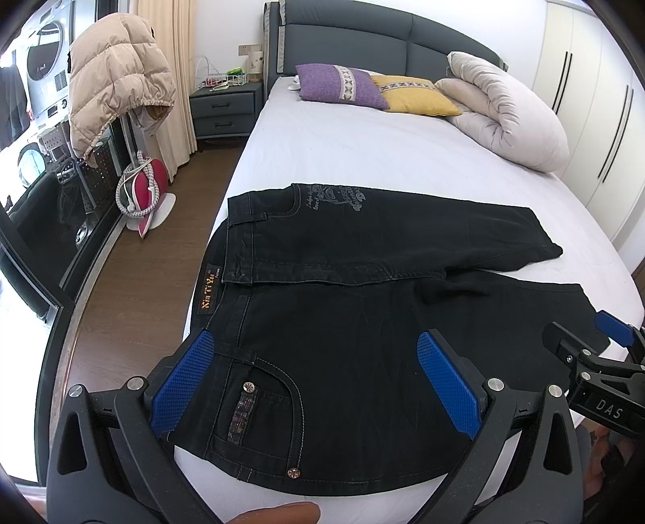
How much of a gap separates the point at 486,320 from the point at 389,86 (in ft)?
4.359

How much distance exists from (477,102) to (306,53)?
1.223 metres

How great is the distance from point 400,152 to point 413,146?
0.099 m

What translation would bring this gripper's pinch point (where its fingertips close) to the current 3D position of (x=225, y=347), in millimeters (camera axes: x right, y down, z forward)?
(-112, 72, 157)

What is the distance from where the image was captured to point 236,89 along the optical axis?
1366mm

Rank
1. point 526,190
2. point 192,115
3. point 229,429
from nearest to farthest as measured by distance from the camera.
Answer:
point 229,429
point 526,190
point 192,115

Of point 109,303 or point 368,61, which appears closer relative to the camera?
point 109,303

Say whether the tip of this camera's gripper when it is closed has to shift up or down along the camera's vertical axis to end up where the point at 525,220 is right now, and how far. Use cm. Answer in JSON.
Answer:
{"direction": "up", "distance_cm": 15.4}

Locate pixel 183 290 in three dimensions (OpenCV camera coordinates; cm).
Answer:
(-58.3, 12.9, 99.1)

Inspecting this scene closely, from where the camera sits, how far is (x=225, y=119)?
1.465 metres

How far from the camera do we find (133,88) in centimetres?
54.5

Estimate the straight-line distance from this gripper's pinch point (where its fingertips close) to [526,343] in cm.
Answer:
43.2

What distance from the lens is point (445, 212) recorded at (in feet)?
1.674

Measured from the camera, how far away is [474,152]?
0.863m

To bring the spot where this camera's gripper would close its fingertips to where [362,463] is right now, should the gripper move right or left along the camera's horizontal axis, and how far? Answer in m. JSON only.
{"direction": "right", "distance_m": 0.052}

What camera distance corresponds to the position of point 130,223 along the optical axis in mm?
1148

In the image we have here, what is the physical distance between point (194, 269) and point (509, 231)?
1195 millimetres

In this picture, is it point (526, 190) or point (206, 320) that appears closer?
point (206, 320)

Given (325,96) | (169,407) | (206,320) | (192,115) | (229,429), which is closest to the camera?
(169,407)

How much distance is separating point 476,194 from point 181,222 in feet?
4.447

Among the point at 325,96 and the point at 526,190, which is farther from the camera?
the point at 325,96

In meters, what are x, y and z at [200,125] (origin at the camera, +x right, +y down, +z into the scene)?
(-0.826, -0.960, 1.468)

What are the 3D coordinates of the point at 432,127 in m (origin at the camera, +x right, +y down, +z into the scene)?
(0.550, -0.633, 0.982)

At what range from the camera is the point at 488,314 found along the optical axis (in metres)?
0.359

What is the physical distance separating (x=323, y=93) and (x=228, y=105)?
77.9 cm

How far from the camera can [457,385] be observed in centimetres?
7.5

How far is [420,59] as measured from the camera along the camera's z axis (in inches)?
54.07
